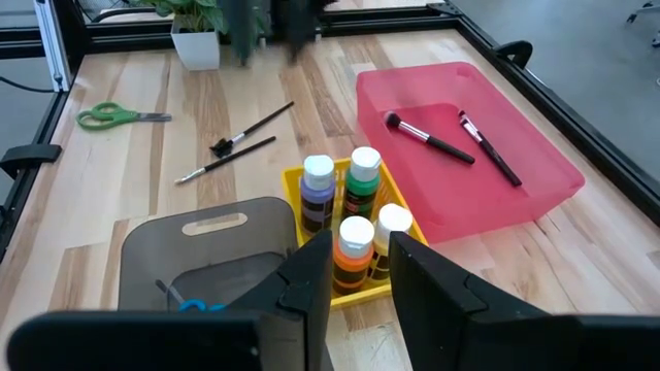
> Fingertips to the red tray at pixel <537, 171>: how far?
39.3 cm.
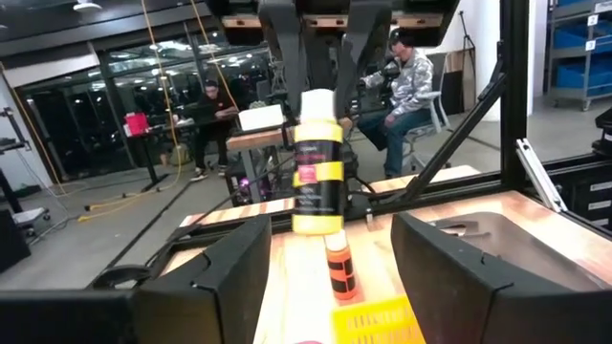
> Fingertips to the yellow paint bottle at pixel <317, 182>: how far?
9.2 cm.
